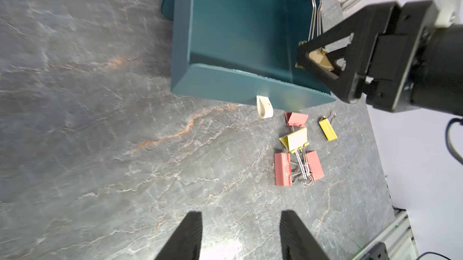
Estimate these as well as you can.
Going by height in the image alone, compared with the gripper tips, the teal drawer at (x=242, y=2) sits higher.
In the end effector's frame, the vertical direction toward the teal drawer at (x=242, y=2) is up.
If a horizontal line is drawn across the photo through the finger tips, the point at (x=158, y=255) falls below it.
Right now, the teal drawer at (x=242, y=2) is 256 mm from the gripper tips.
